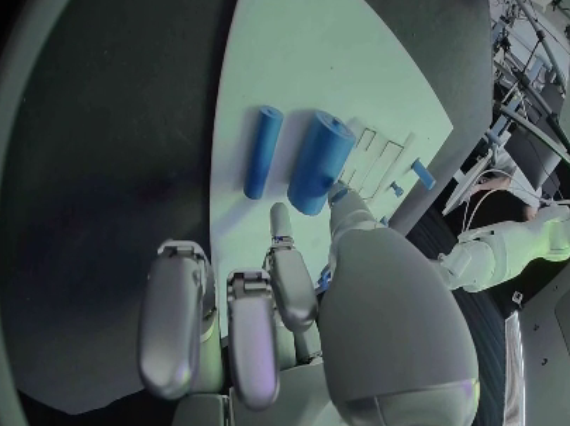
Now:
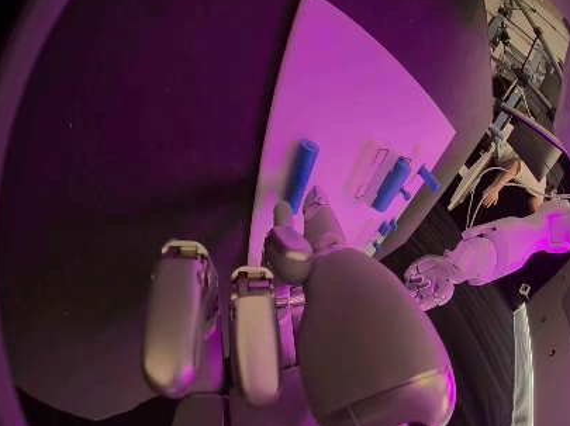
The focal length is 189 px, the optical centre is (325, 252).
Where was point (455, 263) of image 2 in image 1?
[450, 268]
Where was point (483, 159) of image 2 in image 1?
[479, 165]
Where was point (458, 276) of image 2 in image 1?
[453, 282]
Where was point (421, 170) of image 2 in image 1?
[415, 165]
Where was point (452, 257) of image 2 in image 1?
[447, 262]
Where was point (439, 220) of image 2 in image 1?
[433, 224]
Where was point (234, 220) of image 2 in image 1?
[188, 203]
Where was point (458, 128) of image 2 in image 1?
[455, 124]
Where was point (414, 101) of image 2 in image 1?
[407, 81]
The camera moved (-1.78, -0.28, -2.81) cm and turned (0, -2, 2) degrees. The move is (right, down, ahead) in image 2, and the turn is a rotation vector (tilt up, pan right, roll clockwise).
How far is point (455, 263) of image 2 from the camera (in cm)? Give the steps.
Match in image 1: (450, 268)
Lens distortion: too large to triangulate
Depth by eye ≈ 36.3 cm
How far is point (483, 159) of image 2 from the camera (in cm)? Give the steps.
Match in image 1: (479, 165)
Lens distortion: too large to triangulate
Depth by eye ≈ 117.6 cm
